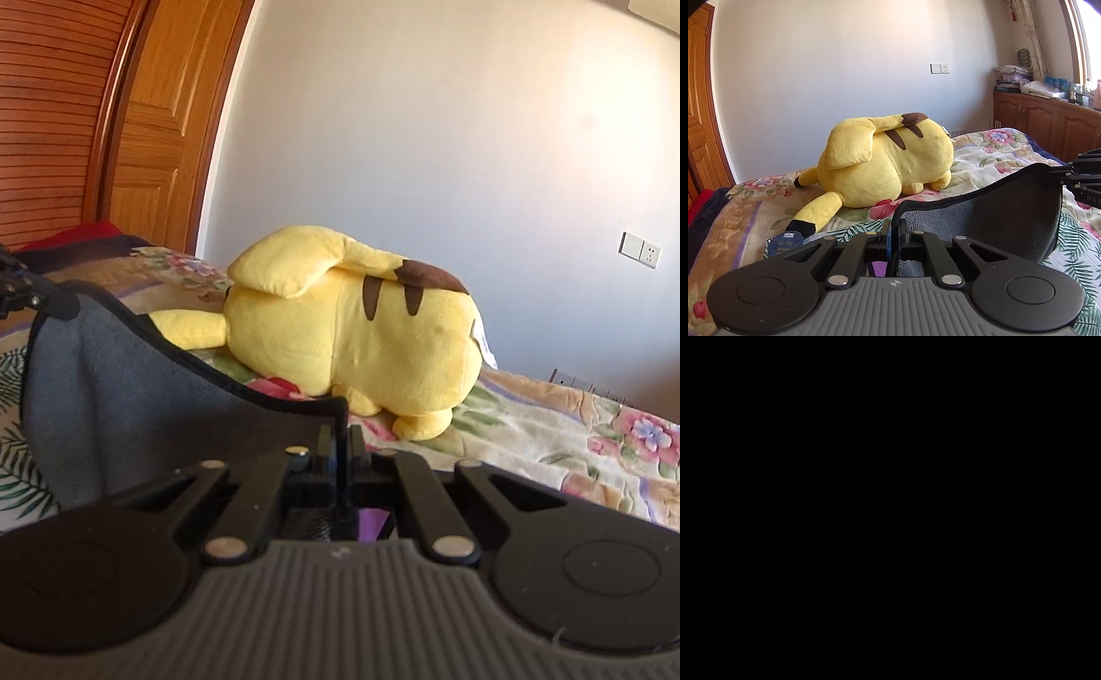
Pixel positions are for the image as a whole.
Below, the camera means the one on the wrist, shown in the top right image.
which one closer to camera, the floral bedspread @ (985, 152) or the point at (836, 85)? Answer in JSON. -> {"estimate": "floral bedspread @ (985, 152)"}
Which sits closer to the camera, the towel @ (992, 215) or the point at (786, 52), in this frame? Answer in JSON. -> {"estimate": "towel @ (992, 215)"}
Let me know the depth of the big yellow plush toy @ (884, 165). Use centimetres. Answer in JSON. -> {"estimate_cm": 47.3}
